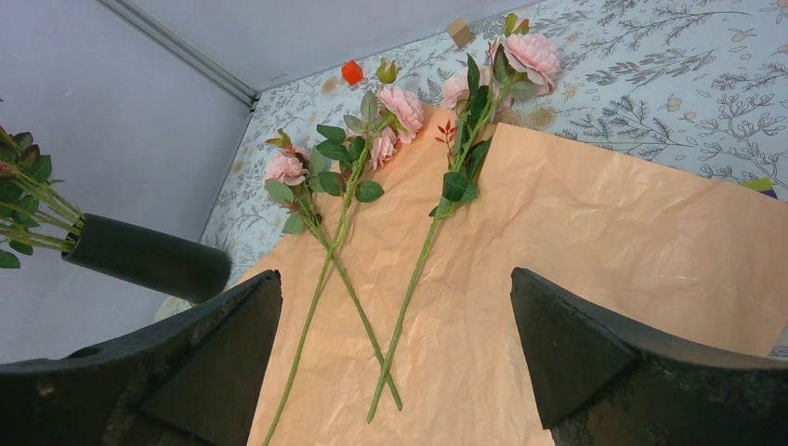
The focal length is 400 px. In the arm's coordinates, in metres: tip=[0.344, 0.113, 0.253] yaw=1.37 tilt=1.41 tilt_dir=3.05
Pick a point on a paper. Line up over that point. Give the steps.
Paper: at (658, 241)
Spot straight below the gripper: (571, 368)
Gap right in the image ≈ 0.086 m
Gap up in the image ≈ 0.077 m
Image right, in the arm's axes = (cos(yaw), sin(yaw)) = (cos(1.37), sin(1.37)) = (0.199, 0.980)
Image up, in the arm's axes = (-sin(yaw), cos(yaw)) = (-0.980, 0.199)
Move = gap right × image right + gap up × image up = 0.086 × (0.199, 0.980) + 0.077 × (-0.980, 0.199) = (-0.058, 0.100) m
Target = tip + move = (0.344, 0.113) + (-0.058, 0.100) = (0.286, 0.213) m
Length of the move = √((-0.058)² + 0.100²) = 0.116 m
Lined up before moving (within 0.02 m)? 0.116 ≥ 0.02, so no
